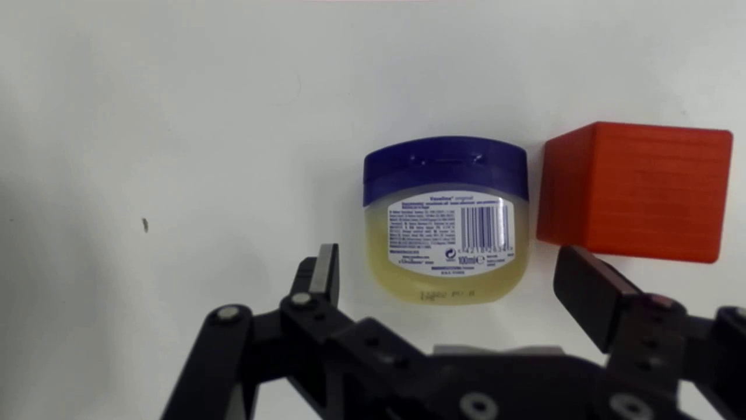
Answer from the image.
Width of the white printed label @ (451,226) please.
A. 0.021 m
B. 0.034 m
B
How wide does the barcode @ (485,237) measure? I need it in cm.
1.9 cm
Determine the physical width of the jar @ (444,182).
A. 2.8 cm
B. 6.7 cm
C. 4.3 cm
B
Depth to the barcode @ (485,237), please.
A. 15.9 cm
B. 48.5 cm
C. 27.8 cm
A
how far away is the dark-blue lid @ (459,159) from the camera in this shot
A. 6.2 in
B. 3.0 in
A
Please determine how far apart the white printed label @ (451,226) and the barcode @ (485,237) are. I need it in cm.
1.4 cm
